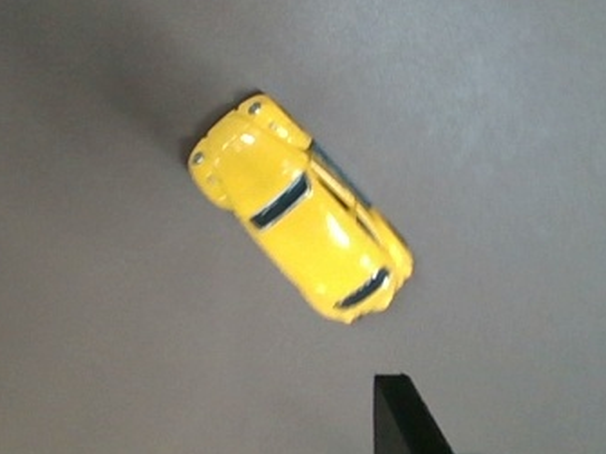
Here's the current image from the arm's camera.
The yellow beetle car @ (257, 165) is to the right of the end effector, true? yes
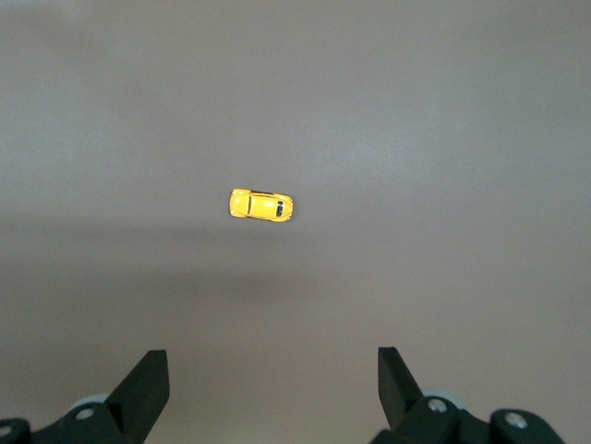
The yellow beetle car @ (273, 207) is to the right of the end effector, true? no
